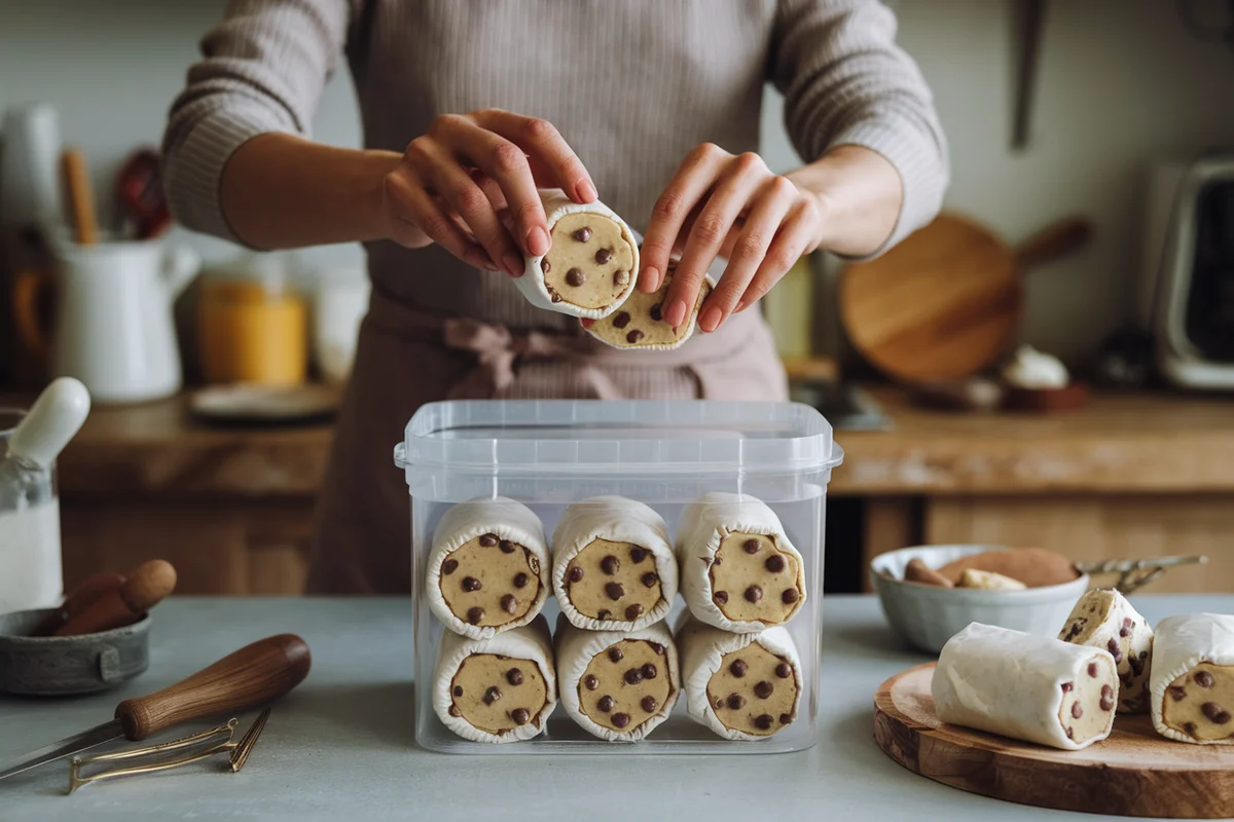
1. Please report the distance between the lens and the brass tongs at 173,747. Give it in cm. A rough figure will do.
Its depth is about 105 cm.
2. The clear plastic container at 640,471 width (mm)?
Something like 222 mm.
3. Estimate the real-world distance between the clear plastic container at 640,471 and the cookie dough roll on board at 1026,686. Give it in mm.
approx 233 mm
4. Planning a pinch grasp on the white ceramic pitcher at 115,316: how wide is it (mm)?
About 178 mm.
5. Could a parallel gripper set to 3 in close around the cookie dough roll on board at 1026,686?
yes
